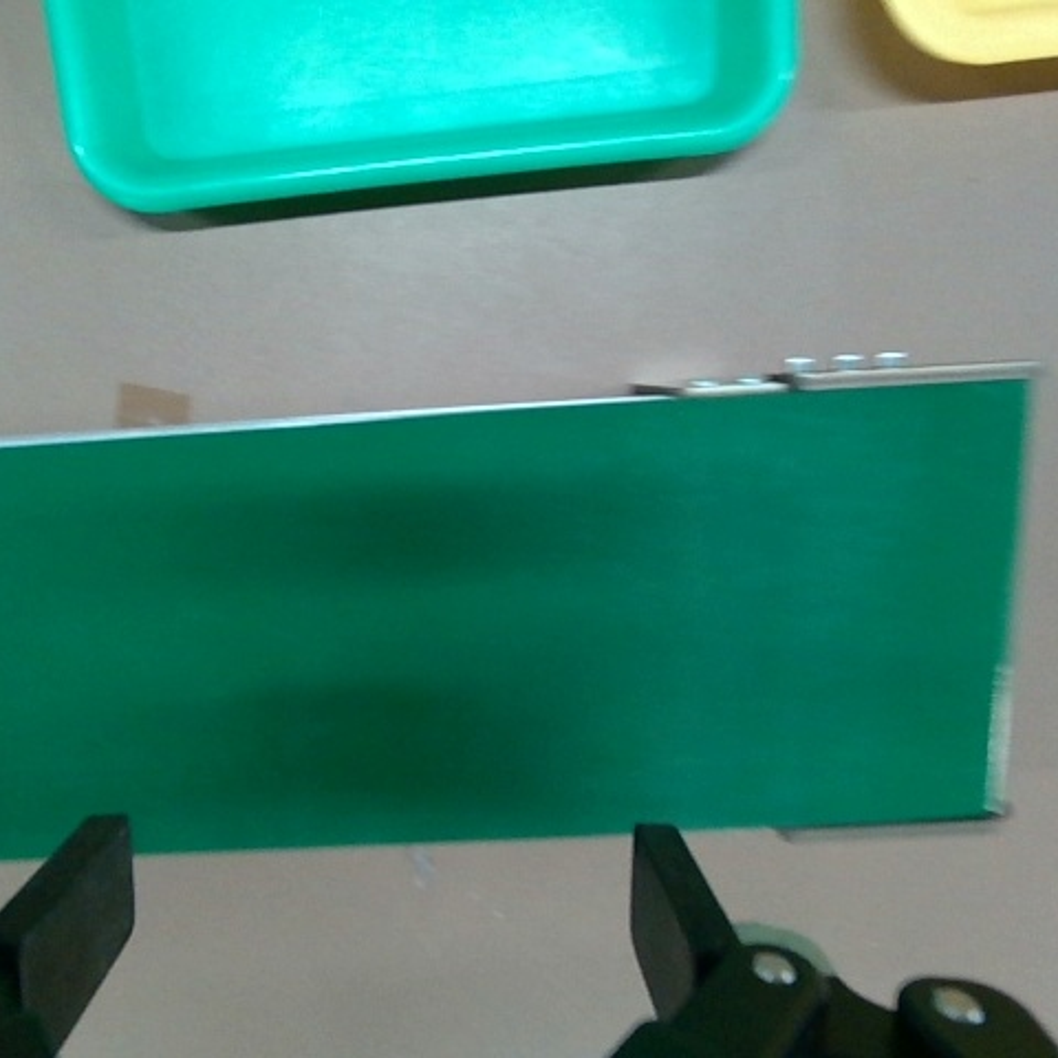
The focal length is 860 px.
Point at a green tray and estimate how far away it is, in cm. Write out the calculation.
Location: (199, 100)
Edges: (62, 105), (779, 105)
Apparent size = 779 - 62 = 717 px
Real size ~ 24.7 cm
Distance from the camera = focal length * real size / apparent size = 860 * 24.7 / 717 = 29.6 cm
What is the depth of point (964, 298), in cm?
32.2
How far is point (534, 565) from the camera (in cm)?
27.7
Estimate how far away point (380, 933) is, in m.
0.388
